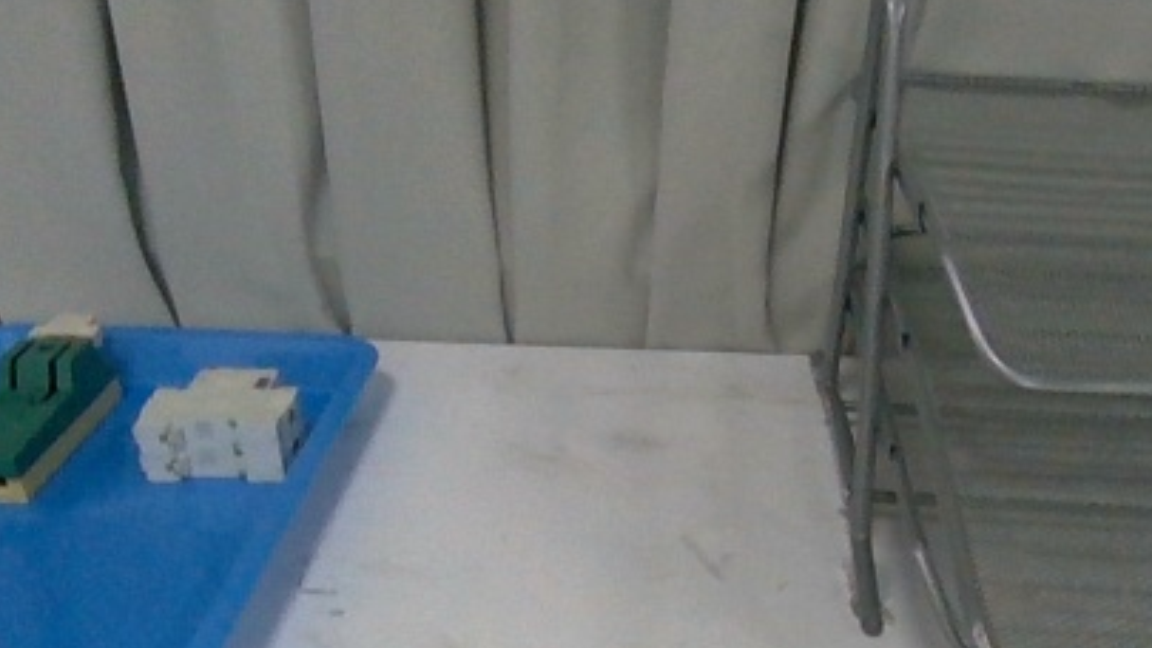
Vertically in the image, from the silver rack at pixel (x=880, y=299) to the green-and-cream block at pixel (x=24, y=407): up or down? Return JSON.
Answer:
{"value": "down"}
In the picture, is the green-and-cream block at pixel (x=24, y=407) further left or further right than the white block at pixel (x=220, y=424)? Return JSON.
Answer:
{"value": "left"}
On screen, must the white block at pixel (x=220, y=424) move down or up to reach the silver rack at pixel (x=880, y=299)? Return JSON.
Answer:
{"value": "up"}
